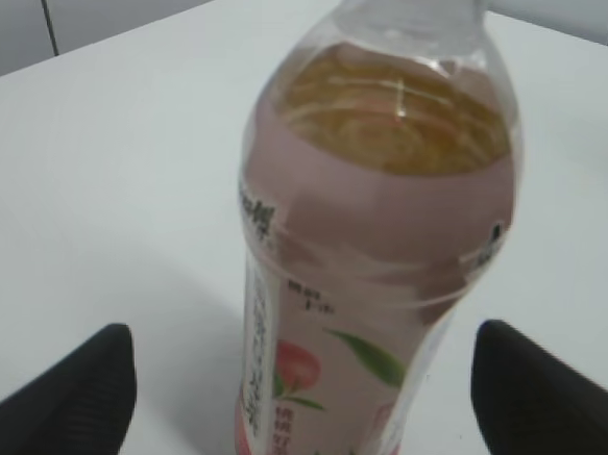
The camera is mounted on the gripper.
Straight-line distance, the surface at x=521, y=224 to the surface at x=165, y=141: 24.2 cm.
The range from the camera to the surface at x=364, y=434 is 14.4 cm.
The camera sees the surface at x=457, y=343 at a depth of 25.9 cm.
Comparing how far the surface at x=286, y=321 and the surface at x=521, y=224 are from the camera, the farther is the surface at x=521, y=224.
From the lens, the surface at x=20, y=345 is about 23.5 cm away.
From the viewpoint of this photo, the surface at x=165, y=141 is 35.5 cm away.
